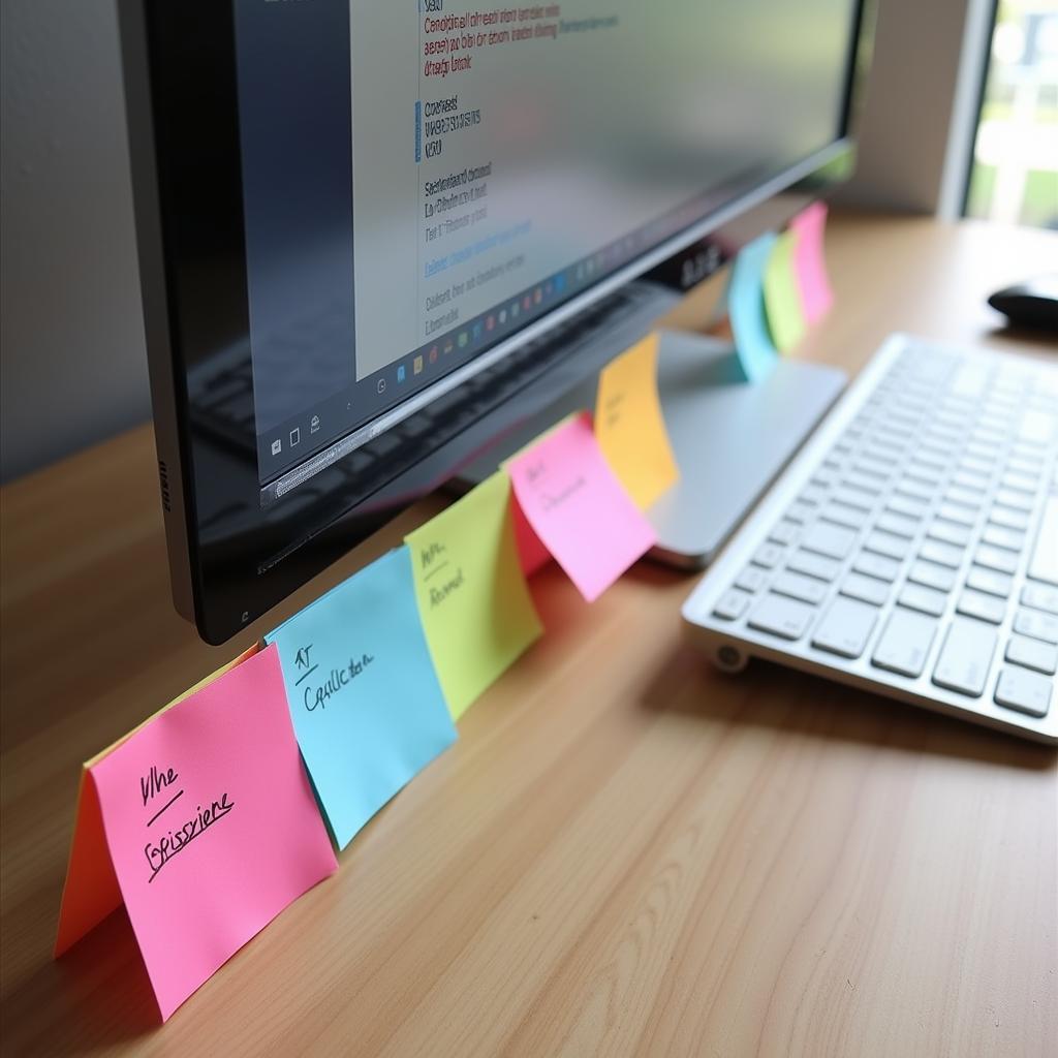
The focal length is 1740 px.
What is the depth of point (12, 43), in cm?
58.9
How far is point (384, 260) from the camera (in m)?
0.47
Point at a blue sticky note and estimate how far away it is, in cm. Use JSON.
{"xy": [362, 691], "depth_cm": 50.5}
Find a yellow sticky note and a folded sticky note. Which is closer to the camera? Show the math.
Yellow sticky note: pixel (472, 591), depth ≈ 55.3 cm
Folded sticky note: pixel (203, 828), depth ≈ 45.8 cm
Depths: 45.8 < 55.3
Closer: folded sticky note
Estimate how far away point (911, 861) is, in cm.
50.0
